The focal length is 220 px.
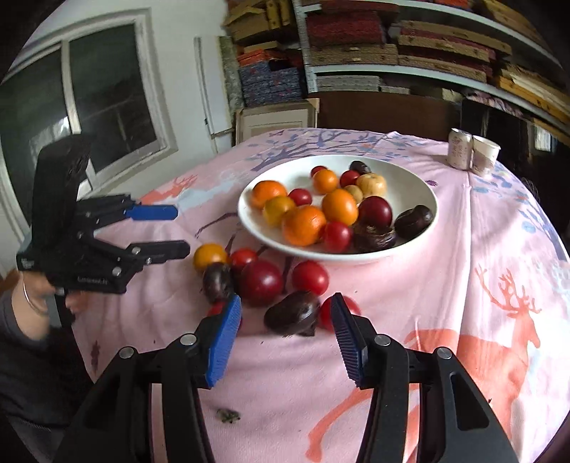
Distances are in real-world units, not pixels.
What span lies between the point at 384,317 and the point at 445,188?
0.295m

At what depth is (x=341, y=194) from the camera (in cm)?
21.8

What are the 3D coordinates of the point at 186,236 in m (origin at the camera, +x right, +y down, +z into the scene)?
(-0.145, -0.010, 0.293)

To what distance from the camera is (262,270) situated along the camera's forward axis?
0.179 meters

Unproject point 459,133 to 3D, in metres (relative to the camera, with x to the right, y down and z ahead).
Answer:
(0.394, -0.251, 0.335)

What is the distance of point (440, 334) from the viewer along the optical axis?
0.132m

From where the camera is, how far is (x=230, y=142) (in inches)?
62.24

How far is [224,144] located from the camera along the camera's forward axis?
154.3cm

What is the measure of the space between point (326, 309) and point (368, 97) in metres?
1.308

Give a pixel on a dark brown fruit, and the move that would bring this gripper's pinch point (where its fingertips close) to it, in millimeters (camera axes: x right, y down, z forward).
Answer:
[293,313], offset (3, 12, 15)

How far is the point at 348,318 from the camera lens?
0.094 m

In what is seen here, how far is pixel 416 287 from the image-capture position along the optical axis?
174 millimetres

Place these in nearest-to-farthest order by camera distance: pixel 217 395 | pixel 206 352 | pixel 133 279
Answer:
pixel 206 352, pixel 217 395, pixel 133 279

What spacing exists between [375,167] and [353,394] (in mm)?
326

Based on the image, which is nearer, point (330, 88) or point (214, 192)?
point (214, 192)

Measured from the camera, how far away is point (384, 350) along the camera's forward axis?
6.8 centimetres

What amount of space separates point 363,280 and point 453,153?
17.08 inches

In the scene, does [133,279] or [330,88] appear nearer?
[133,279]
